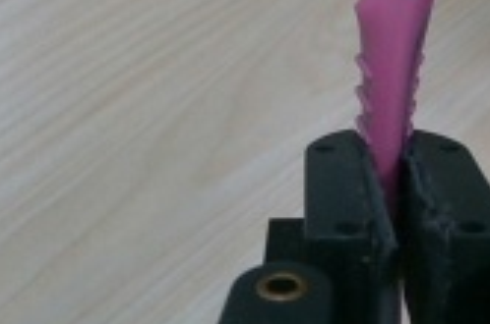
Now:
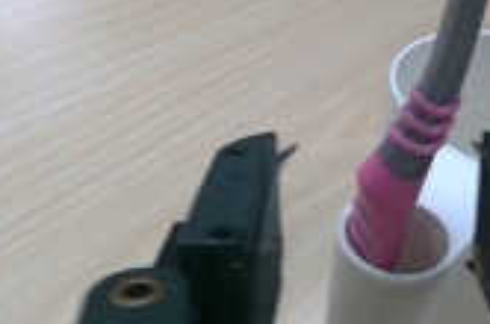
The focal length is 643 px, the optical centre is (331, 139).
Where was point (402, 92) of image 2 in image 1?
out of view
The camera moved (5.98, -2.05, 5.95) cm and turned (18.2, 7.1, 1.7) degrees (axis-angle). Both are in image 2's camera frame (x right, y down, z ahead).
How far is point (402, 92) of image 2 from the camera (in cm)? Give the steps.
Same point in image 1: out of view, so can't triangulate
Estimated depth ≈ 16.4 cm
